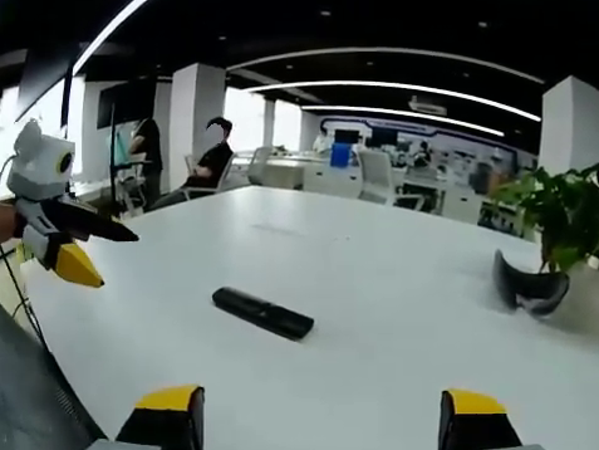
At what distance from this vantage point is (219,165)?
2132 mm

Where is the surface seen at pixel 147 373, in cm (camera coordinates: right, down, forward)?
(-16.6, 14.9, 21.4)

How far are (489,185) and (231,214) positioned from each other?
2.906 meters

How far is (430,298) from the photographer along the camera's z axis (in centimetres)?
38.2

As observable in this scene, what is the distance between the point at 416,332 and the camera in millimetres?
300

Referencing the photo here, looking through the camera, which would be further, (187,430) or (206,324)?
(206,324)

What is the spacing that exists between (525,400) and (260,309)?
354mm

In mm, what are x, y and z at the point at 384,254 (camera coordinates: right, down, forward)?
(187, 63, 557)

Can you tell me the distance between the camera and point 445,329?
0.303 meters

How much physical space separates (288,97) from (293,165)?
2.655m

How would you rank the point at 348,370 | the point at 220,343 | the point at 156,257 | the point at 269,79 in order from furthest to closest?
the point at 269,79 > the point at 156,257 > the point at 220,343 > the point at 348,370

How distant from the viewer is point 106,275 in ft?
1.329

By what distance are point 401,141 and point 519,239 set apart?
14.299 feet

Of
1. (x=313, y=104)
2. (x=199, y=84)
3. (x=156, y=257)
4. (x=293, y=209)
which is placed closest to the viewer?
(x=156, y=257)

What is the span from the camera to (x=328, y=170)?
275.9 centimetres

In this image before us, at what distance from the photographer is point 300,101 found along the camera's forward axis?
5.092 m

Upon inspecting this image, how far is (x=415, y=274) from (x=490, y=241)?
48.4 centimetres

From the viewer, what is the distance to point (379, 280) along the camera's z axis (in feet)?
1.439

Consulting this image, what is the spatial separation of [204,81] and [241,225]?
11.471 feet

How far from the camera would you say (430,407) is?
185mm

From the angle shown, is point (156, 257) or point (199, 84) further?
point (199, 84)

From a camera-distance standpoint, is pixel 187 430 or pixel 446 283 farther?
pixel 446 283

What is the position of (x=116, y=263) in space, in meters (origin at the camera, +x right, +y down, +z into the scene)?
(-0.388, 0.065, 0.456)
